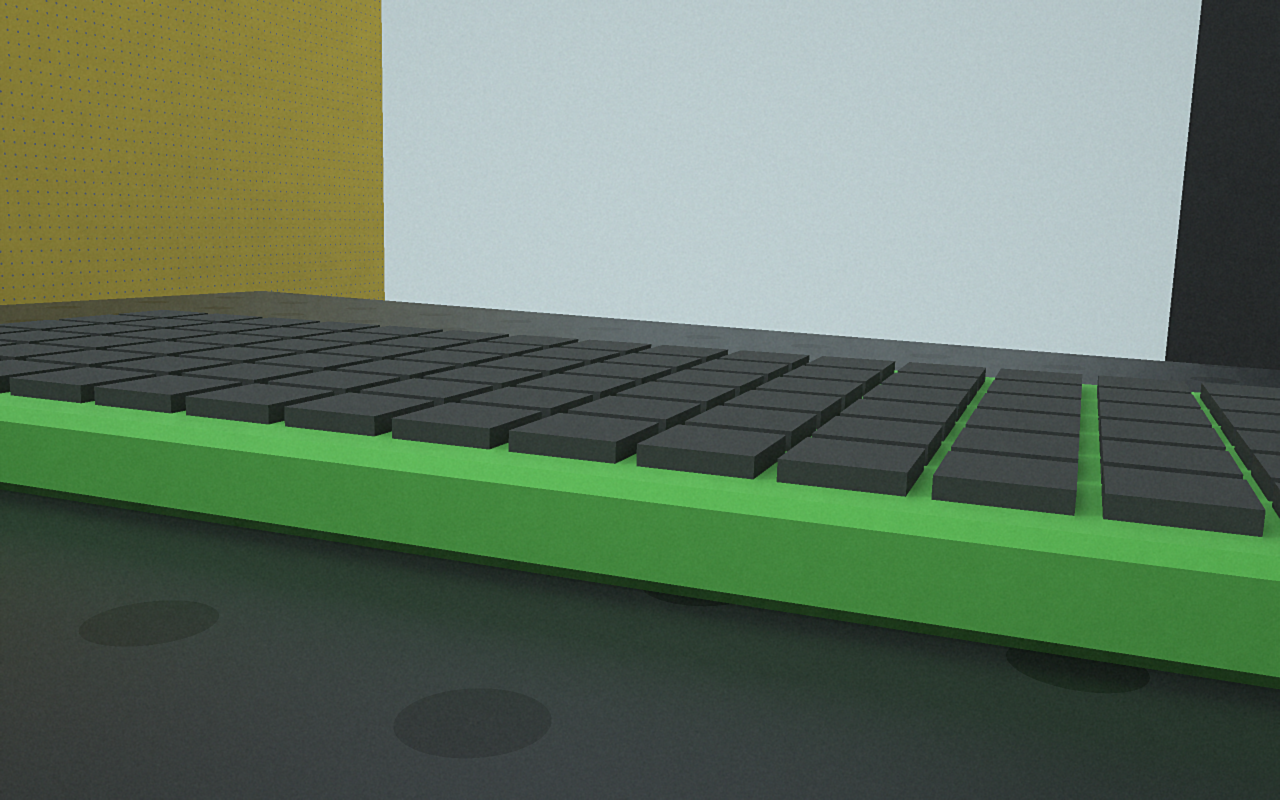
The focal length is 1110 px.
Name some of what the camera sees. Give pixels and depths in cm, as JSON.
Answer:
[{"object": "keyboard", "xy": [694, 483], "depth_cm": 13.8}]

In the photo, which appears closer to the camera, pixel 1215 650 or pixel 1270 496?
pixel 1215 650

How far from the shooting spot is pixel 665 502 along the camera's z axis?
0.136 meters

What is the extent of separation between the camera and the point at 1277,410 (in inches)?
7.40

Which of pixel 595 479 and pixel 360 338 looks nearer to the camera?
pixel 595 479

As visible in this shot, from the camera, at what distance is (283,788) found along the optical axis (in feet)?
0.296

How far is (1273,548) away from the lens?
0.381 feet

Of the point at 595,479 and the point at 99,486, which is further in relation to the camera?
the point at 99,486

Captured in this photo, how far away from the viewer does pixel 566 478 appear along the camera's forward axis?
142 millimetres

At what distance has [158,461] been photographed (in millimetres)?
165

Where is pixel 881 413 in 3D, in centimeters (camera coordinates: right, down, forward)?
(3.8, 0.2, 17.5)

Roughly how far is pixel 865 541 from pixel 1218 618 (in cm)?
3.7

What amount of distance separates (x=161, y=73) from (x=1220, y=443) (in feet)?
13.130

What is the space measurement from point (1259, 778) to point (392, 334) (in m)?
0.214

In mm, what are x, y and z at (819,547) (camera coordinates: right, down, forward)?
(21, 17, 129)

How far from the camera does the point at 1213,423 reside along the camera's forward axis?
0.628 feet

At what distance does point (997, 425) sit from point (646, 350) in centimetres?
9.9

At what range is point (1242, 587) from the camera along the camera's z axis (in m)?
0.113
